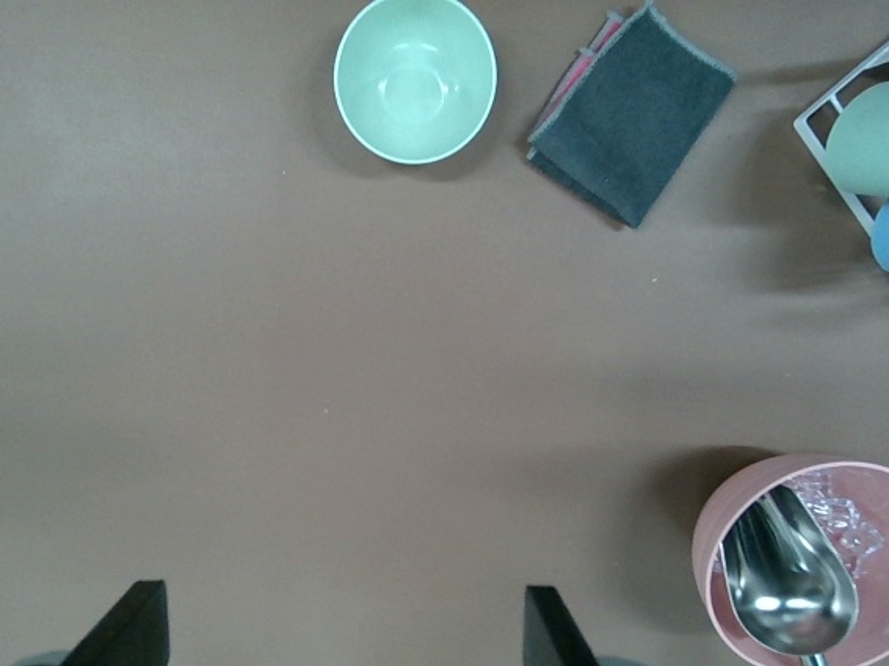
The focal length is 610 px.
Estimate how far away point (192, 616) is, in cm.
60.7
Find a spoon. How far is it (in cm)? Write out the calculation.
Pixel: (792, 591)
Edge pixels: (771, 649), (854, 592)
Size in pixels = √((854 − 771)² + (649 − 592)²) = 101 px
Real size ≈ 8.2 cm
Depth = focal length × real size / size in pixels = 610 × 8.2 / 101 = 49.5 cm
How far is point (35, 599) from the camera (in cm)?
60.4
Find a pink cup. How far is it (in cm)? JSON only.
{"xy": [863, 481], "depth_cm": 52.3}
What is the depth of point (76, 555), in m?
0.592
